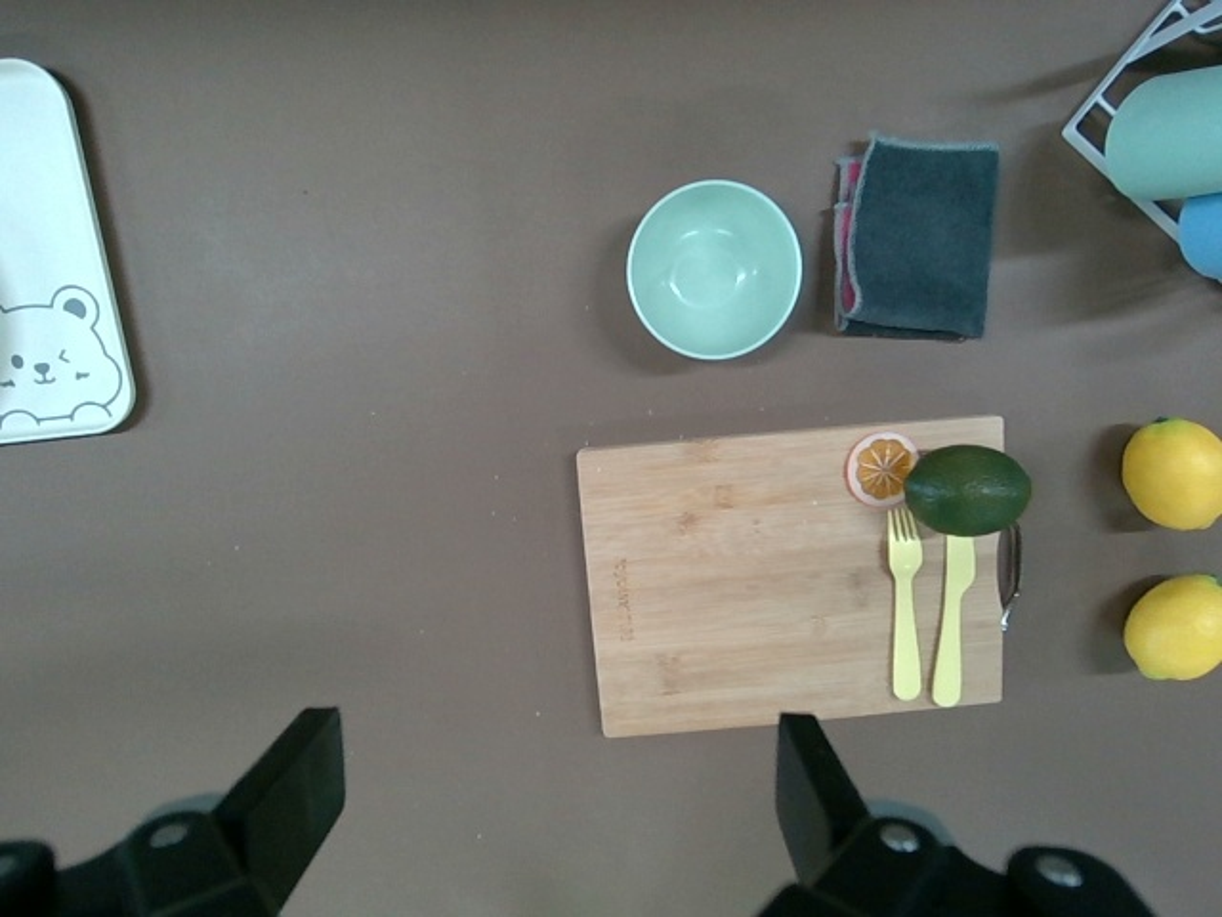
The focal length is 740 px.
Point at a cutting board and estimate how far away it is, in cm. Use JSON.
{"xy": [739, 581], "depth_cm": 58.3}
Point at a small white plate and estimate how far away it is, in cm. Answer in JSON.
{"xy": [65, 371], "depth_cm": 56.0}
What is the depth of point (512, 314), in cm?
56.2
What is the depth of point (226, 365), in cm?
56.7
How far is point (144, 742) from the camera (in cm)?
61.5
